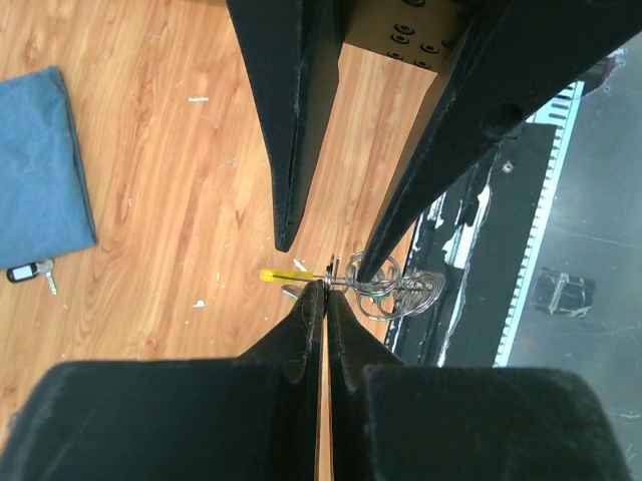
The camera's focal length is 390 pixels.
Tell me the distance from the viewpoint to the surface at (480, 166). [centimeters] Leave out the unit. 42.8
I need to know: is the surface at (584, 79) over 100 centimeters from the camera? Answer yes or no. No.
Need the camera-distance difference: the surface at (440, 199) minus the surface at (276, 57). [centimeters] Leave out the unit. 35.0
